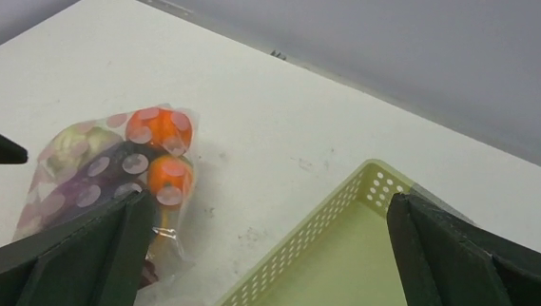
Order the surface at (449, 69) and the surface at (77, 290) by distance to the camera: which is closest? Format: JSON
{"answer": "surface at (77, 290)"}
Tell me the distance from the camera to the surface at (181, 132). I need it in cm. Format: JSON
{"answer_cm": 49.9}
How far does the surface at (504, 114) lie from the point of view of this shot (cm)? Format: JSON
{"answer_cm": 68.2}
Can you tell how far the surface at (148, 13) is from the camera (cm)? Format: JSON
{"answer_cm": 85.0}
